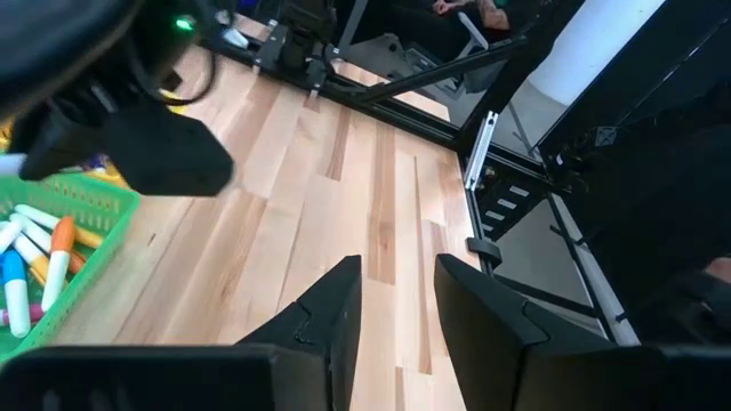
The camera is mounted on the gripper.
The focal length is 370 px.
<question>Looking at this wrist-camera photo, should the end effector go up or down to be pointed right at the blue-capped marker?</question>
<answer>down</answer>
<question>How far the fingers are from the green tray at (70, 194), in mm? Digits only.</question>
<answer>351</answer>
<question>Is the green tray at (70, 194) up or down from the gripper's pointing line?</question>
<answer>down</answer>
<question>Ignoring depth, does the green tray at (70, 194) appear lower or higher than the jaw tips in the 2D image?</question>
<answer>higher</answer>
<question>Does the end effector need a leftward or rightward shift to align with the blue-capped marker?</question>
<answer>left</answer>
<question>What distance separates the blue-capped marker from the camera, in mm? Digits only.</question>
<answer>274</answer>
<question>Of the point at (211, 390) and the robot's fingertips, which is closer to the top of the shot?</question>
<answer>the robot's fingertips</answer>
